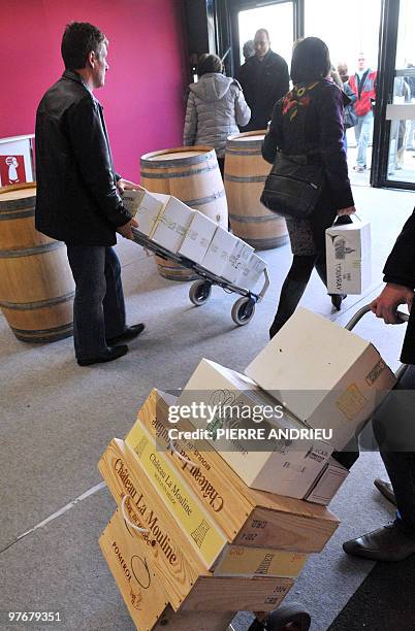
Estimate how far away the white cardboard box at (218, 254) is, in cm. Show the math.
Edge pixels: (229, 232), (210, 272)
Physical size ≈ 26.6 cm
Size in pixels = √((229 - 210)² + (272 - 232)²) = 44 px
Focal length ≈ 510 px
Distance from the camera = focal length · physical size / size in pixels = 510 · 26.6 / 44 = 308.3 cm
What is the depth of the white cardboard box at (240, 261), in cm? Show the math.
Edge pixels: (248, 244), (227, 280)
Physical size ≈ 25.8 cm
Size in pixels = √((248 - 227)² + (280 - 244)²) = 42 px
Distance from the camera = focal length · physical size / size in pixels = 510 · 25.8 / 42 = 313.3 cm
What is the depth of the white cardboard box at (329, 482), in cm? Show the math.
Edge pixels: (340, 464), (314, 504)
Physical size ≈ 11.4 cm
Size in pixels = √((340 - 314)² + (504 - 464)²) = 48 px
Distance from the camera = focal length · physical size / size in pixels = 510 · 11.4 / 48 = 121.1 cm
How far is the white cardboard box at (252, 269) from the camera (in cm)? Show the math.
Edge pixels: (261, 258), (241, 287)
Physical size ≈ 22.4 cm
Size in pixels = √((261 - 241)² + (287 - 258)²) = 35 px
Distance from the camera = focal length · physical size / size in pixels = 510 · 22.4 / 35 = 326.4 cm
